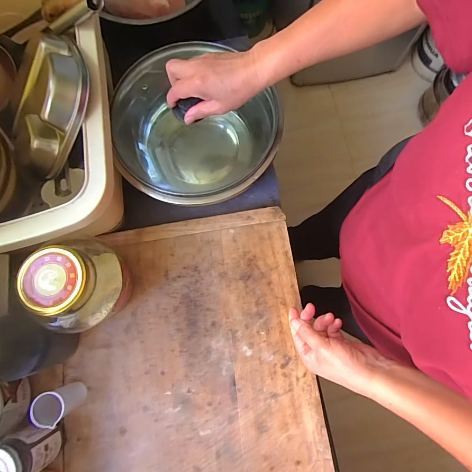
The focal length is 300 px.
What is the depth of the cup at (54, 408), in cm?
42.4
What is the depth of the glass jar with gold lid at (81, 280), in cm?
42.4
